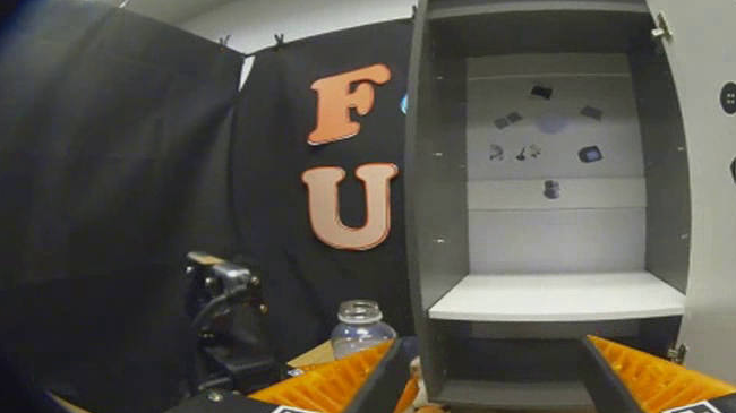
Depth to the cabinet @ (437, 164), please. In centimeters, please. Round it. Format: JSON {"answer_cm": 57}
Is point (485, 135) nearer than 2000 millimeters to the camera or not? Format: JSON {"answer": true}
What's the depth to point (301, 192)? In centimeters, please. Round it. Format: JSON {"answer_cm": 116}
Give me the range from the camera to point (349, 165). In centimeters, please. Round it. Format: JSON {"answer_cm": 110}
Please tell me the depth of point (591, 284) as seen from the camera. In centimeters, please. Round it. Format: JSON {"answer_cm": 54}
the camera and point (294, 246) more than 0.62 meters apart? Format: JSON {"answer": true}
